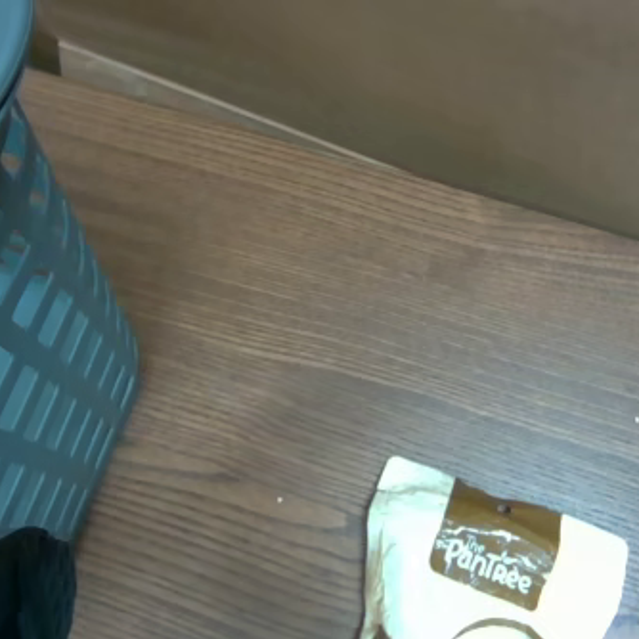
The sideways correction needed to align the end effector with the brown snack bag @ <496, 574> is 7.6 cm right.
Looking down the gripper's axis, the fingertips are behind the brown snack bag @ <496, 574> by 19.2 cm.
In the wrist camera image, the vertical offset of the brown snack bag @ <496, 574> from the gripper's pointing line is 20.3 cm down.
